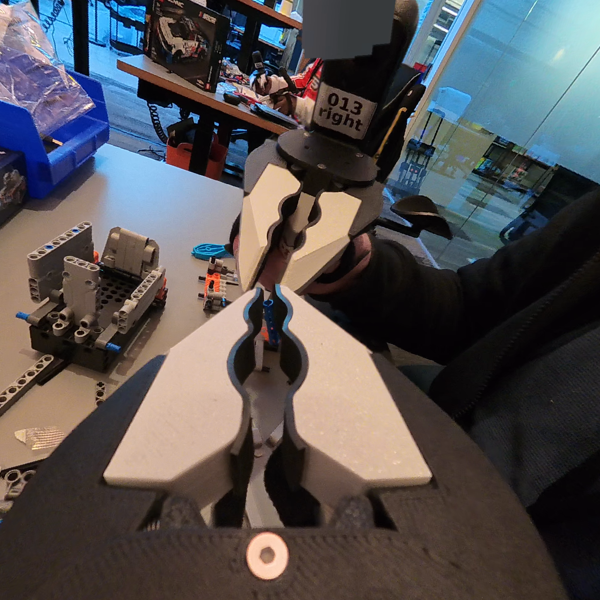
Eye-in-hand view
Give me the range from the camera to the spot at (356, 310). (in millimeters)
372 mm.
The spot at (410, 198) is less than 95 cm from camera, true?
Yes.
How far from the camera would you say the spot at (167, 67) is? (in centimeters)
155.7 cm.
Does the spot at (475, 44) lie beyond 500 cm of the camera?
No.
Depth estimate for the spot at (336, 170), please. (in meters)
0.229 m.
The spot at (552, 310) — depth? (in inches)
11.3 in.
